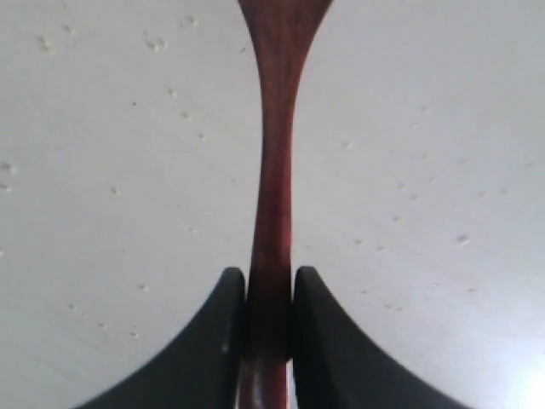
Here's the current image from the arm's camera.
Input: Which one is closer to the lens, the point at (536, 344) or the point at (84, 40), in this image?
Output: the point at (84, 40)
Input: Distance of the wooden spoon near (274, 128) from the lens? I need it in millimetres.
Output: around 107 mm
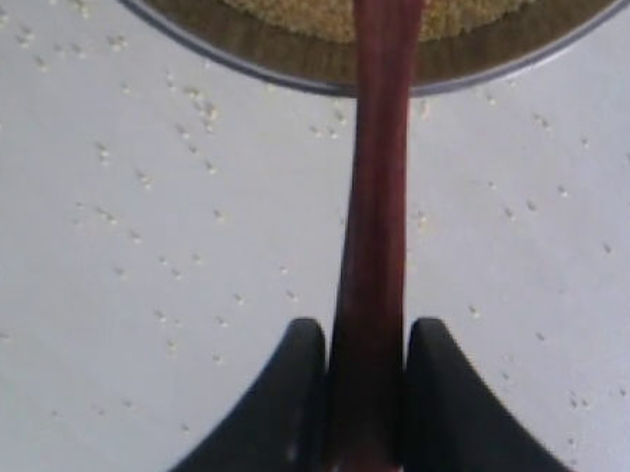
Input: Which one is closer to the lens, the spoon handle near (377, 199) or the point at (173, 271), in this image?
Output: the spoon handle near (377, 199)
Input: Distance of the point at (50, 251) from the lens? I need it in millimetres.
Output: around 222 mm
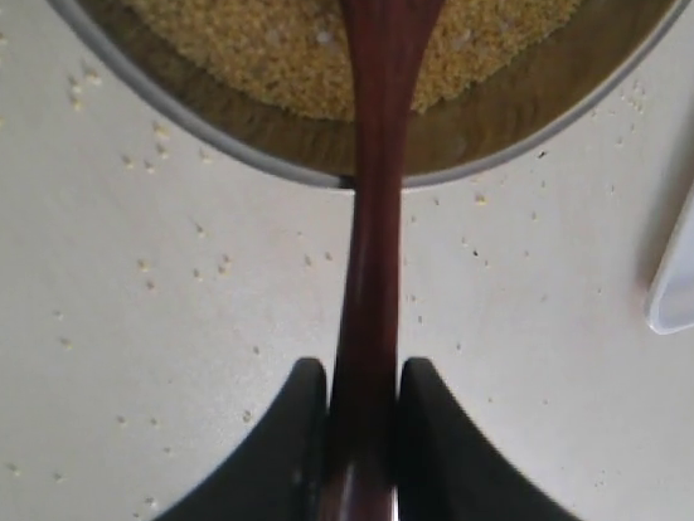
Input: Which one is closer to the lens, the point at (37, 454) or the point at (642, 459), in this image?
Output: the point at (37, 454)
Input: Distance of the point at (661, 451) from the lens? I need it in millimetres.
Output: around 430 mm
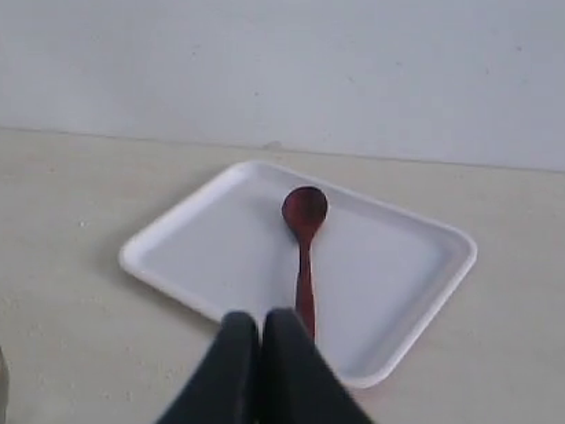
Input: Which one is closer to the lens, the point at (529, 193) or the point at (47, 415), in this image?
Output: the point at (47, 415)
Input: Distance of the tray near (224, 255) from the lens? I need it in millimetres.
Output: around 583 mm
